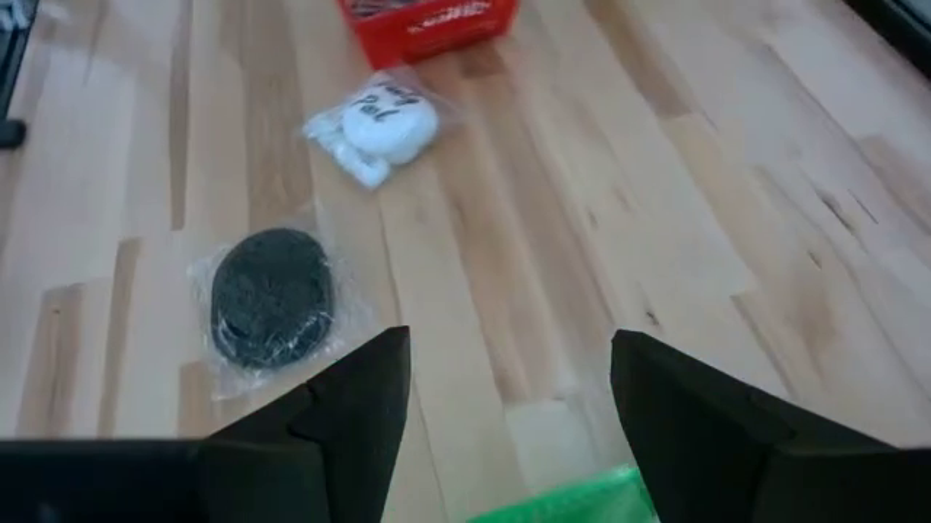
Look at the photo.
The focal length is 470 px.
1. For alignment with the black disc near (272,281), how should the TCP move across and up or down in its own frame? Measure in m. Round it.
Left by 0.13 m, down by 0.06 m.
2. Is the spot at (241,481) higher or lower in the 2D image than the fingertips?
Lower.
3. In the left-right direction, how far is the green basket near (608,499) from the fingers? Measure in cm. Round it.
Right by 5 cm.
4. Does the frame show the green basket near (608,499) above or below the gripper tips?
Below.
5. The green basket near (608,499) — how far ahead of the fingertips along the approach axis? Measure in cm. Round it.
~6 cm.
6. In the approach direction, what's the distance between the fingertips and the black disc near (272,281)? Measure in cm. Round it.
~17 cm.
